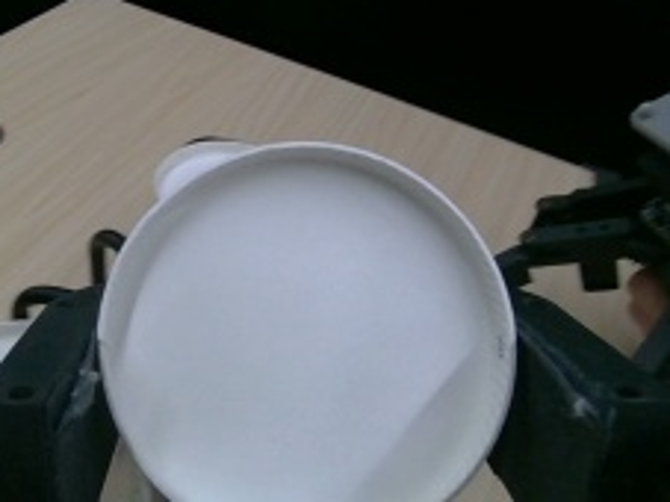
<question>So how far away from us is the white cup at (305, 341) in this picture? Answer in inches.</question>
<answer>3.4 inches</answer>
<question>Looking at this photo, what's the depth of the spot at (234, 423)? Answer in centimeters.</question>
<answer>8.4 centimeters</answer>
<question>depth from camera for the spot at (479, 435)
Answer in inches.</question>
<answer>3.3 inches</answer>
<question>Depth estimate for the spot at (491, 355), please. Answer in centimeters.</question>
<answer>8.7 centimeters</answer>
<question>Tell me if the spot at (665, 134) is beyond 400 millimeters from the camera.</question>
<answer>No</answer>
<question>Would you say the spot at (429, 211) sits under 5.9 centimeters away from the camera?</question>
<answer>No</answer>
